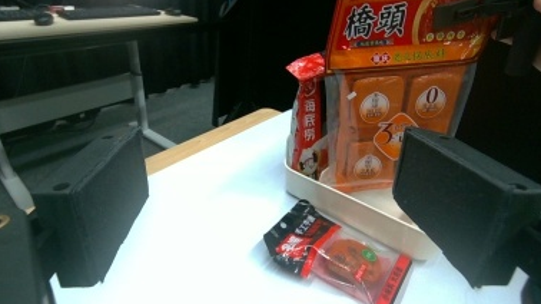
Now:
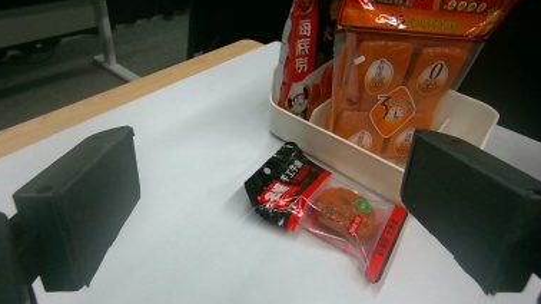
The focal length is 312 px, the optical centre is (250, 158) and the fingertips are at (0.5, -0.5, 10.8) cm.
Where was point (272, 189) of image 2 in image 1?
[288, 241]
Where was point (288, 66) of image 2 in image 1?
[298, 136]
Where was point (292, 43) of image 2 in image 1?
[300, 118]
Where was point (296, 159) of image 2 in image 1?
[309, 215]
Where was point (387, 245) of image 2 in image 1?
[391, 291]
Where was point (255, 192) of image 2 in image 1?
[273, 244]
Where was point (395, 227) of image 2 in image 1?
[400, 274]
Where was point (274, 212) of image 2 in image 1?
[289, 261]
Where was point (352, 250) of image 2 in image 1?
[360, 295]
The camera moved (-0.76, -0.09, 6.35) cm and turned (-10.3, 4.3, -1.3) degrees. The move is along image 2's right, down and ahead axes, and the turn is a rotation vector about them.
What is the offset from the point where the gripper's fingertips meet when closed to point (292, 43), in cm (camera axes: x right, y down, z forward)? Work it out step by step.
In image 1: (300, 118)
Lens distortion: small
Corrected for the turn = (300, 118) rotated by (10.3, -4.3, 1.3) degrees = (279, 61)
Parallax in y = 61 - 43 = 18 px
Pixels from centre = 61 - 158 = -97 px
Depth = (focal length · move down - pixels from centre · move ahead) / parallax = (312 · (-0.09) - (-97) · 6.35) / 18 = (-28.08 - (-615.95)) / 18 = 587.87 / 18 = 32.7 cm
Right of the camera = (x - centre x) · depth / focal length = (292 - 250) · 32.7 / 312 = 4.4 cm
Down from the camera = (y - centre y) · depth / focal length = (43 - 158) · 32.7 / 312 = -12.1 cm
From the fingertips = (right, down, depth) - fingertips = (4.4, -12.1, 32.7) - (0.5, -0.5, 10.8) = (3.9, -11.6, 21.9) cm
Is that point where the fingertips would close? no
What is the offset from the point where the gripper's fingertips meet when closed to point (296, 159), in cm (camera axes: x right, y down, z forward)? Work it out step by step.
In image 1: (309, 215)
Lens distortion: small
Corrected for the turn = (309, 215) rotated by (10.3, -4.3, 1.3) degrees = (284, 159)
Parallax in x = 284 - 296 = -12 px
Pixels from centre = 284 - 250 = 34 px
Depth = (focal length · move right - pixels from centre · move ahead) / parallax = (312 · (-0.76) - 34 · 6.35) / (-12) = (-237.12 - 215.9) / (-12) = -453.02 / (-12) = 37.8 cm
Right of the camera = (x - centre x) · depth / focal length = (296 - 250) · 37.8 / 312 = 5.6 cm
Down from the camera = (y - centre y) · depth / focal length = (159 - 158) · 37.8 / 312 = 0.1 cm
From the fingertips = (right, down, depth) - fingertips = (5.6, 0.1, 37.8) - (0.5, -0.5, 10.8) = (5.1, 0.6, 27.0) cm
Is that point where the fingertips would close? no
